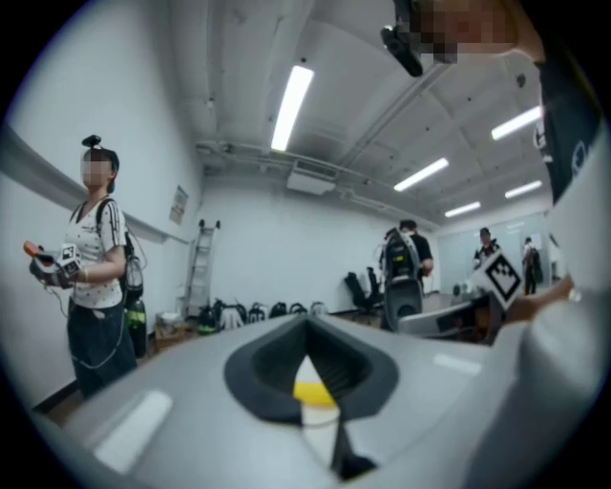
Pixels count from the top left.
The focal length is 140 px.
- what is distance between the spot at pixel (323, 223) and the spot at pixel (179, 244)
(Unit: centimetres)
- 295.1 centimetres
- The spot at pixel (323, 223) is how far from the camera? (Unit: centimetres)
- 339.0 centimetres
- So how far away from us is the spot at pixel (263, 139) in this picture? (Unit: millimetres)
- 2224 millimetres
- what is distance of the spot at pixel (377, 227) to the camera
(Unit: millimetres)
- 4014 millimetres
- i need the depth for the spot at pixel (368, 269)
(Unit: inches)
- 129.2 inches
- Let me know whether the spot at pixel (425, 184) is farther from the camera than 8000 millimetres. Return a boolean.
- false
